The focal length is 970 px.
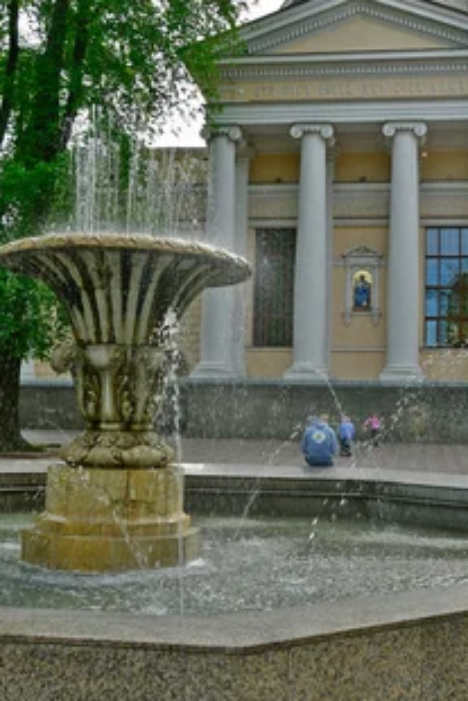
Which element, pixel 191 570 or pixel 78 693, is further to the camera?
pixel 191 570

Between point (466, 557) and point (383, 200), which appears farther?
point (383, 200)

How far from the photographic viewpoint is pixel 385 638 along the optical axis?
2858 mm

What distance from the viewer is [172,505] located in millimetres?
5921

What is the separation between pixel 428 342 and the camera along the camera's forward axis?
3226 cm

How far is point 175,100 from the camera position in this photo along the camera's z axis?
19.1 meters

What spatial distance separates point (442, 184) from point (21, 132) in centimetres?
1896

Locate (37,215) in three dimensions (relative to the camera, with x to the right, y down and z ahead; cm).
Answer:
(-328, -226, 1658)

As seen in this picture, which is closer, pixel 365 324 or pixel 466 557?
pixel 466 557

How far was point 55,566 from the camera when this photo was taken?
565cm

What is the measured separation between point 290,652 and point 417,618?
1.56 ft

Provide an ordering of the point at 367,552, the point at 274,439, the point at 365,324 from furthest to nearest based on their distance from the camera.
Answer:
the point at 365,324 → the point at 274,439 → the point at 367,552

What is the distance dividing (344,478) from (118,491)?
2.96 m

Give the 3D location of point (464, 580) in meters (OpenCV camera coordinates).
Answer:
(1.34, 1.33, 5.53)

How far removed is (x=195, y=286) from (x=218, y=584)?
185 cm

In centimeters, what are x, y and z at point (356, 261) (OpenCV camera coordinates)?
(423, -309, 3316)

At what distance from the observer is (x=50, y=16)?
17.3m

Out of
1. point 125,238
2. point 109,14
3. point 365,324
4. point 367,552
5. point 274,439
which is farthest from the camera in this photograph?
point 365,324

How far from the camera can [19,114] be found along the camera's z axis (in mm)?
17436

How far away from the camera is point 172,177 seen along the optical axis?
3333cm

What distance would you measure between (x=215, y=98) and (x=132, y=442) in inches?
623

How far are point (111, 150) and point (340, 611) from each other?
16389 mm

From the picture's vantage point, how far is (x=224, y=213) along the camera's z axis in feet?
101
